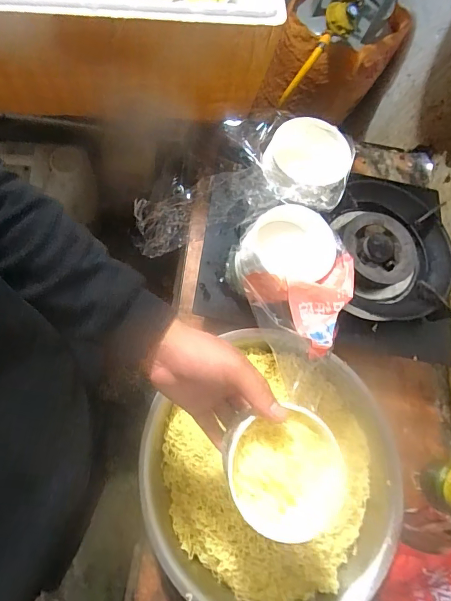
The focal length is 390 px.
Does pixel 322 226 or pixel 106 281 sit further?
pixel 322 226

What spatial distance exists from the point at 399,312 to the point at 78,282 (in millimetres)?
531

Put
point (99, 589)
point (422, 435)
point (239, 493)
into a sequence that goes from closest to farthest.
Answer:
1. point (239, 493)
2. point (422, 435)
3. point (99, 589)

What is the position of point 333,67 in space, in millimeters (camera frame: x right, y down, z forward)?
(278, -615, 959)

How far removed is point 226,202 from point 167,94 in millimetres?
233

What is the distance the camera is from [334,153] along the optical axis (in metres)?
0.554

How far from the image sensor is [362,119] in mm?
1167

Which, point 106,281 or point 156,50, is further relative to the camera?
point 156,50

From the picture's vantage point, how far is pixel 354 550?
64.5 centimetres

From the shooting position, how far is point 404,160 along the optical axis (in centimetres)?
90.2

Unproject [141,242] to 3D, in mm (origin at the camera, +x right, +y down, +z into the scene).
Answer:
(-134, -97, 592)

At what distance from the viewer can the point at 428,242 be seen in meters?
0.713

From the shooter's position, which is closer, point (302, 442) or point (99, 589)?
point (302, 442)

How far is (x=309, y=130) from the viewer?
0.546 m

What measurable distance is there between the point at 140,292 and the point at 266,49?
438mm

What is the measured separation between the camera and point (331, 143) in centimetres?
55.0

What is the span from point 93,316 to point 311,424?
0.228 meters

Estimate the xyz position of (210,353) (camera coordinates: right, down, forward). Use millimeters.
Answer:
(-17, 42, 373)

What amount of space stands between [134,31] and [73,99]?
0.188 metres

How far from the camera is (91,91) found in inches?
23.08

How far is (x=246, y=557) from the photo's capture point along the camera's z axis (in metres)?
0.575

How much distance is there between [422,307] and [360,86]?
0.698m

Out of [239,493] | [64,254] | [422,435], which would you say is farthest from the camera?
[422,435]
